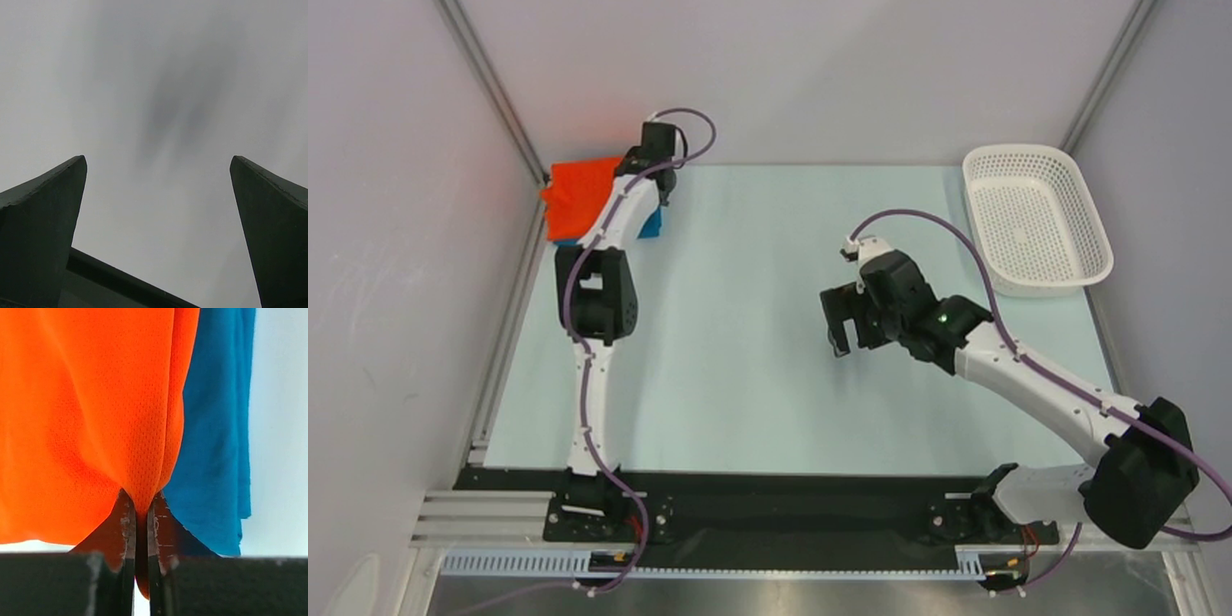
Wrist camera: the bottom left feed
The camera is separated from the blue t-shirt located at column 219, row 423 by 178 mm.
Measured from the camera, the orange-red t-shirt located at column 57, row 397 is 169 mm away.
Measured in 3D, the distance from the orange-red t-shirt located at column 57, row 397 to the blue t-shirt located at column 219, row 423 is 88 mm.
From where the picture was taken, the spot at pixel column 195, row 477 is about 186 mm away.
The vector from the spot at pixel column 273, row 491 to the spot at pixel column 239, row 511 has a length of 23 mm.
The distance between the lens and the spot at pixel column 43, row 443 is 171 mm.
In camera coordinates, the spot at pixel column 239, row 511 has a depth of 194 mm.
